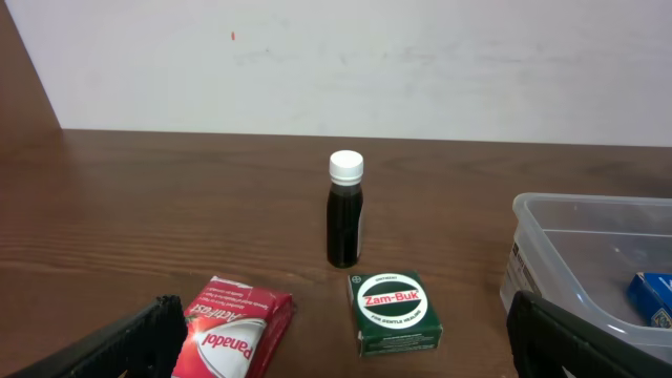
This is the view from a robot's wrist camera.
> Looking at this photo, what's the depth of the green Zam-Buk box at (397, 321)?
In this image, the depth of the green Zam-Buk box at (397, 321) is roughly 10.2in.
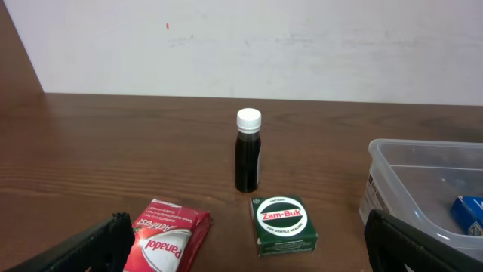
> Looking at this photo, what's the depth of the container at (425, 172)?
In this image, the depth of the container at (425, 172) is roughly 11.2in.
